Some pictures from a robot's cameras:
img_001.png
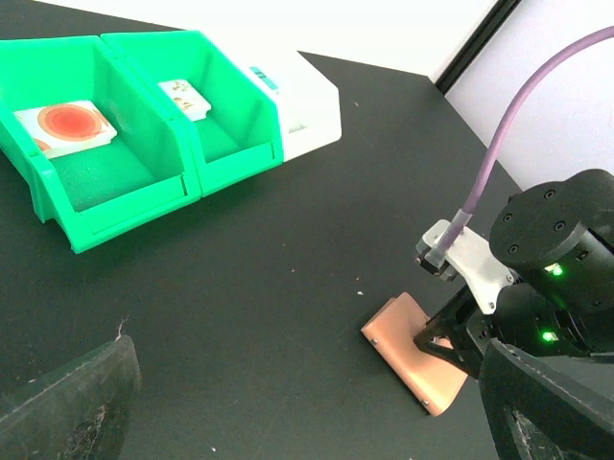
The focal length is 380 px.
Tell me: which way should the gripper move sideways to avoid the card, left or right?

right

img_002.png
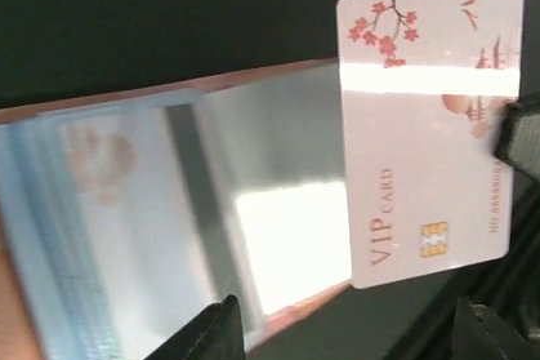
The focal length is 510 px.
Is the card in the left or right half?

right

